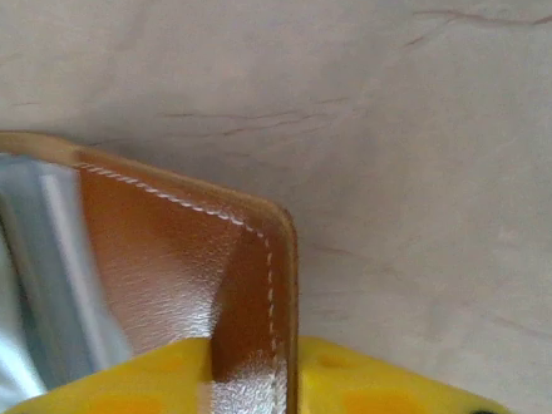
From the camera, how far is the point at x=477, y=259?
approx. 9.8 centimetres

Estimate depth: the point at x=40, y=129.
approx. 11.7 centimetres

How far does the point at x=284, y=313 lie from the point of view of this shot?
approx. 9.6 centimetres

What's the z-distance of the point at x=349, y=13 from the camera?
approx. 8.3 centimetres

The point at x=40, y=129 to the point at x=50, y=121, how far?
approx. 0.5 centimetres

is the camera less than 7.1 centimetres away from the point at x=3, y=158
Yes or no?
no

